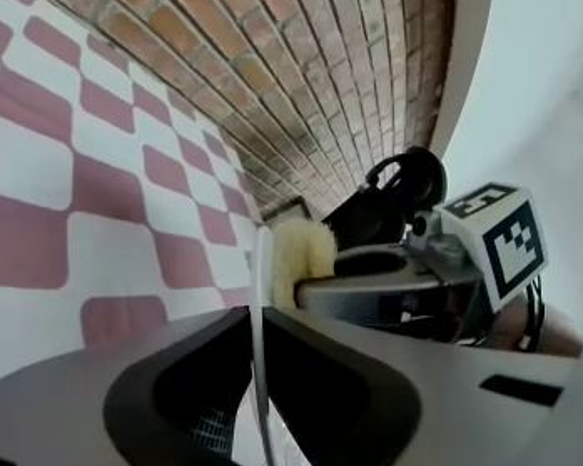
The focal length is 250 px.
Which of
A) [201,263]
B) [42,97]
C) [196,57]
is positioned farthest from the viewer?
[196,57]

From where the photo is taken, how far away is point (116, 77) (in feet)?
0.871

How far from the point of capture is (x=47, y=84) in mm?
155

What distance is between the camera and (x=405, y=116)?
889 millimetres

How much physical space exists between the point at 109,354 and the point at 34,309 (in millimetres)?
117

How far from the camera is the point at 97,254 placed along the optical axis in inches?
6.80

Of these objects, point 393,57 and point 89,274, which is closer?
point 89,274

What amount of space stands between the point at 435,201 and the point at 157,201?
536 mm

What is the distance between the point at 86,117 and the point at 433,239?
0.360 m

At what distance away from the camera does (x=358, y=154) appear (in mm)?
1030

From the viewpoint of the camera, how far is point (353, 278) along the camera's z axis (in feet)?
0.624

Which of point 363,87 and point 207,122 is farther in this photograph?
point 363,87

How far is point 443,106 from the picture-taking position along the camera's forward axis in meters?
0.817

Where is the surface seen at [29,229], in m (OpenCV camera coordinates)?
(-0.180, 0.008, 0.123)

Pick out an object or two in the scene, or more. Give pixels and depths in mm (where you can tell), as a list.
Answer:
- plate (259, 304)
- sponge (298, 254): 191 mm

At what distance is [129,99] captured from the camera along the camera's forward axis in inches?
11.03

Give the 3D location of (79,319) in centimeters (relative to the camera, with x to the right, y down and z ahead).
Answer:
(-14.3, 6.9, 14.1)

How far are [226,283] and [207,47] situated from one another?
407 mm
